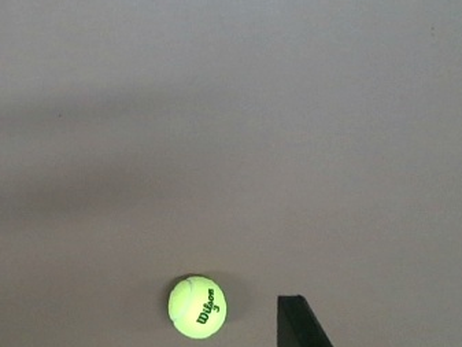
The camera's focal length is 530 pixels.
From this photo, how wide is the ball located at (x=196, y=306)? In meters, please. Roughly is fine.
Just about 0.07 meters.
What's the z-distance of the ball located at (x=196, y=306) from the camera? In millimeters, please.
600 millimeters or so.
